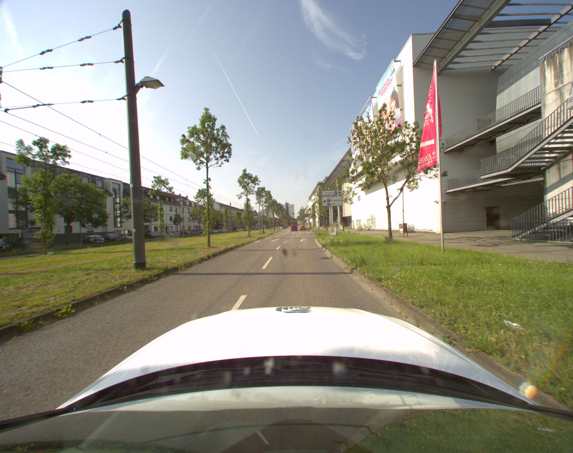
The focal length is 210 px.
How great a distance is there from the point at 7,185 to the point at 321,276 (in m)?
44.4

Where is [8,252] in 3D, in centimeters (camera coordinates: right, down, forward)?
(-2521, 244, 1918)

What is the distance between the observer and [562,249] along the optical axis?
8.86 m

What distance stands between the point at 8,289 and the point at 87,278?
4.47ft

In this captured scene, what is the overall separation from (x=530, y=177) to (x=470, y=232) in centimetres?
637

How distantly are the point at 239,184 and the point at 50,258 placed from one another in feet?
56.2

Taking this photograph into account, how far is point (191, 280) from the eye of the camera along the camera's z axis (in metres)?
6.19

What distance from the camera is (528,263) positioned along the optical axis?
251 inches

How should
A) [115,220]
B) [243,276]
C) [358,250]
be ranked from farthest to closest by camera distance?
[115,220], [358,250], [243,276]

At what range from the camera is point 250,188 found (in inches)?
1107

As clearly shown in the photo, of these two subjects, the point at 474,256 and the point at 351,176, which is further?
the point at 351,176

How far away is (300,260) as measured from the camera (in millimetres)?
9609

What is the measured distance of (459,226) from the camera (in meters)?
21.5

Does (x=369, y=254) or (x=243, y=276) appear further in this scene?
(x=369, y=254)

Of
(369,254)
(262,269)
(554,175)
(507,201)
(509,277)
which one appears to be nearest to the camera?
(509,277)

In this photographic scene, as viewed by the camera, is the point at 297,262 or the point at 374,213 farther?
the point at 374,213

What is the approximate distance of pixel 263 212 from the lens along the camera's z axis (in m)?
39.8

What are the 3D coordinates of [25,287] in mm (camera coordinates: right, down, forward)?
(-6519, 1508, 5264)

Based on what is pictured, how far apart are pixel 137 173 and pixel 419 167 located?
11702 millimetres

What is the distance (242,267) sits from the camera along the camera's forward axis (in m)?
8.05

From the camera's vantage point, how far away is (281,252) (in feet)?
41.1

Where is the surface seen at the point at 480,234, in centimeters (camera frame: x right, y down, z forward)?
(1540, 75, 1739)

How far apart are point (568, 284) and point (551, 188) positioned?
13.3m
